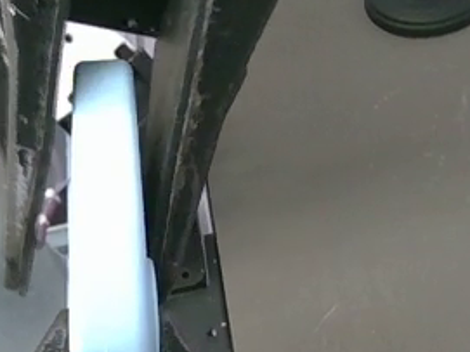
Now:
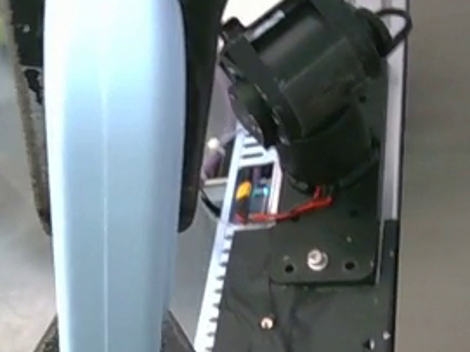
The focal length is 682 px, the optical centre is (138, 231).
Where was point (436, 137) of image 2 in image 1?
[230, 167]
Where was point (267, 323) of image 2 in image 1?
hidden
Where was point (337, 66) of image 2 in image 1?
hidden
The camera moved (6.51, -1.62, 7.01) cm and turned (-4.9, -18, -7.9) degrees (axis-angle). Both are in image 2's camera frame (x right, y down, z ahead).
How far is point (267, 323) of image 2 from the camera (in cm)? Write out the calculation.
In image 1: hidden, so can't triangulate
Depth ~ 44.2 cm
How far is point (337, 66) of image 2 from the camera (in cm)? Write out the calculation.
In image 1: hidden, so can't triangulate
Depth ~ 37.5 cm
